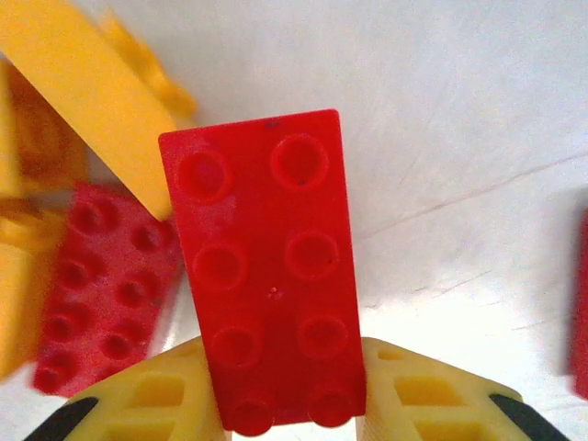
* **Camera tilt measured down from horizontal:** 82°
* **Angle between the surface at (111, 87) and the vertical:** 83°
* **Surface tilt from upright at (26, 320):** 6°
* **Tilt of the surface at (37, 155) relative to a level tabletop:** 88°
